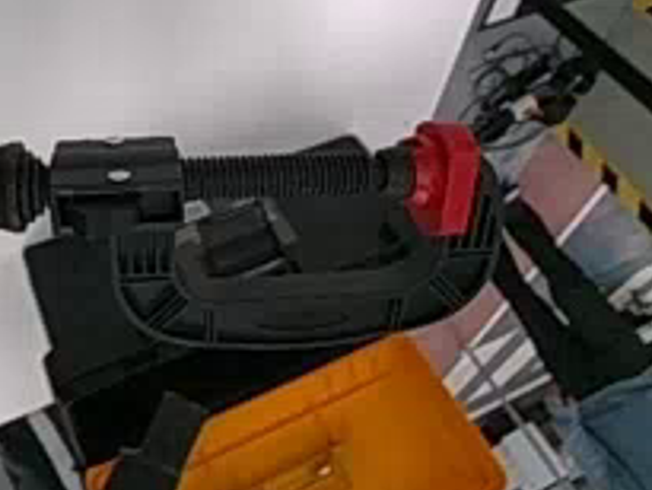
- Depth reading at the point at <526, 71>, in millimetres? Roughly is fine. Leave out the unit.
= 2461
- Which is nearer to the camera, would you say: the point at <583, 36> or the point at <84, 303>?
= point at <84, 303>
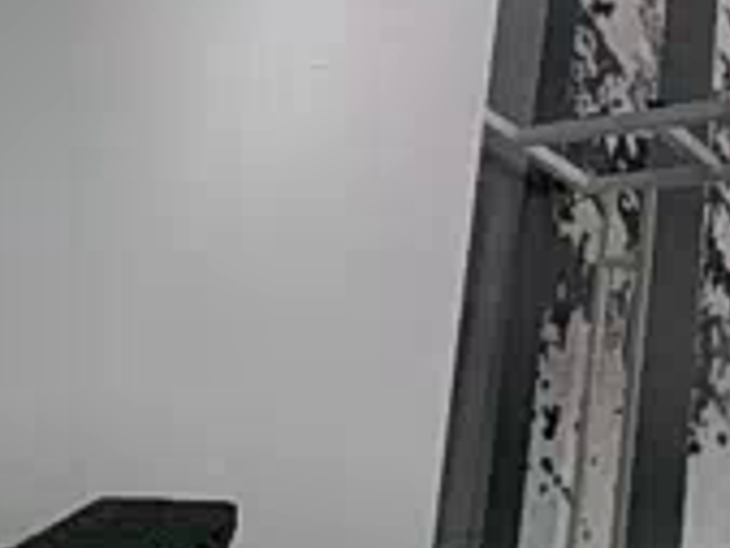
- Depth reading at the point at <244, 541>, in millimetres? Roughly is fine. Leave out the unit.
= 496
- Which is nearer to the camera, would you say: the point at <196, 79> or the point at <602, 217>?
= point at <196, 79>
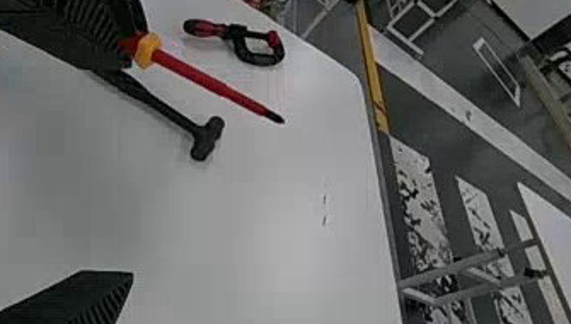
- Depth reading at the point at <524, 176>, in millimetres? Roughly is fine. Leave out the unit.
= 3822
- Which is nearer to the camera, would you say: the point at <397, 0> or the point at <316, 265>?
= point at <316, 265>
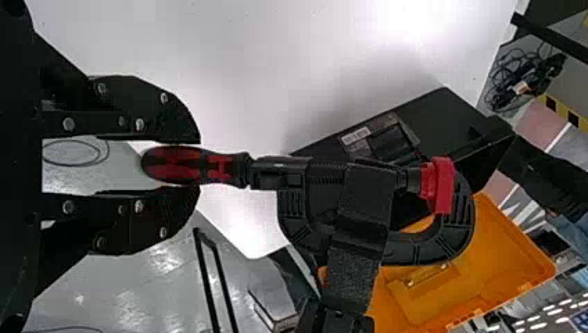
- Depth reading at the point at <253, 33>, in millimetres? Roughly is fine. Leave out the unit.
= 334
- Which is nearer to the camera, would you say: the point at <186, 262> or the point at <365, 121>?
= point at <365, 121>
